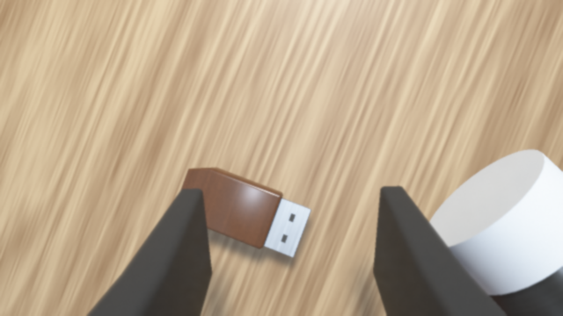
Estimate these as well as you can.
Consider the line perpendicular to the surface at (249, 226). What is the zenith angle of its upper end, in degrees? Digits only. 0
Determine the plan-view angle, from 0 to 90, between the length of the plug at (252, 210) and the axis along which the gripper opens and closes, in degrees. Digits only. 21
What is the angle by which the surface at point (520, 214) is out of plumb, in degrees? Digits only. 89
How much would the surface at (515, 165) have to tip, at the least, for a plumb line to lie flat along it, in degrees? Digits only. 0
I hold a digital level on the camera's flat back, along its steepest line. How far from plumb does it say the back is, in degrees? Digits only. 85
